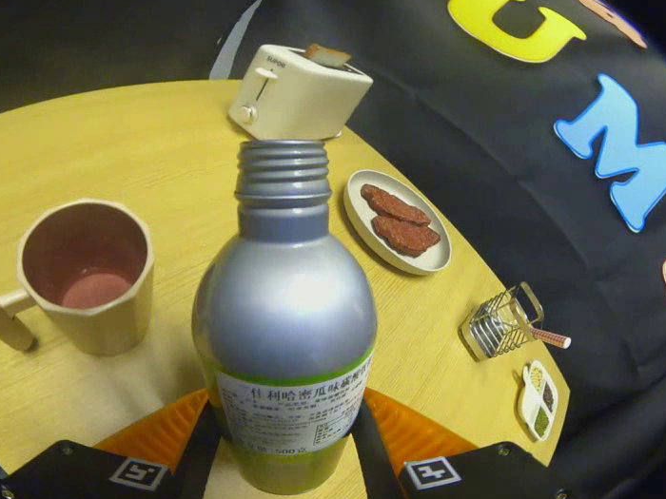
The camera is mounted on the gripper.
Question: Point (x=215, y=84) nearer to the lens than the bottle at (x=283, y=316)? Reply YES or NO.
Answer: NO

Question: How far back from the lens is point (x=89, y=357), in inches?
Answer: 7.1 in

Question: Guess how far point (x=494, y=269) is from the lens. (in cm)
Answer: 67.6 cm

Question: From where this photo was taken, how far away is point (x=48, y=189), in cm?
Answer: 24.6 cm

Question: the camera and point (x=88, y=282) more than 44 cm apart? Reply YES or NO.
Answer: NO

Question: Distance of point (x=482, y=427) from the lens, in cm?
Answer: 32.3 cm

